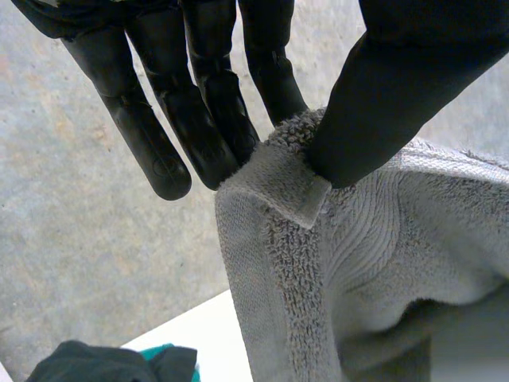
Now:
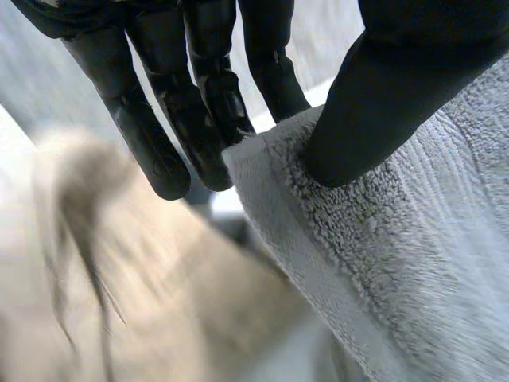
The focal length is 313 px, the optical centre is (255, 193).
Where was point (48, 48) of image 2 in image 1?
[23, 224]
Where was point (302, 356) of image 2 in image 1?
out of view
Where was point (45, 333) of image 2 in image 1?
out of view
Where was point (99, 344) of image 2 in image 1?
out of view
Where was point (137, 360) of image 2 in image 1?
out of view
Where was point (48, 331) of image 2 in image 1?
out of view
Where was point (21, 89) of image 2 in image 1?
out of view
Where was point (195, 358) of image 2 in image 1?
out of view
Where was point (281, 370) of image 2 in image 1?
out of view
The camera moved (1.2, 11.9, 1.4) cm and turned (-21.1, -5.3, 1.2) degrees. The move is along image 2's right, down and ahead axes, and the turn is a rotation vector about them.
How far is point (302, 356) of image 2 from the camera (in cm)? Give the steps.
Match in image 1: out of view, so can't triangulate
Depth ≈ 21.1 cm
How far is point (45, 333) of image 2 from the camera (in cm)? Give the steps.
Match in image 1: out of view, so can't triangulate
Depth ≈ 21.8 cm
